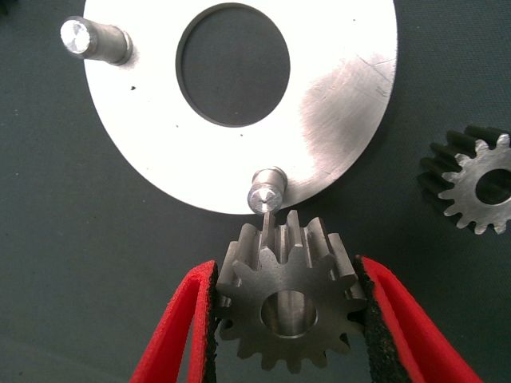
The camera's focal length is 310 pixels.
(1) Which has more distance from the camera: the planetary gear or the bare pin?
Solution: the bare pin
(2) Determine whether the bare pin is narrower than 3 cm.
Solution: yes
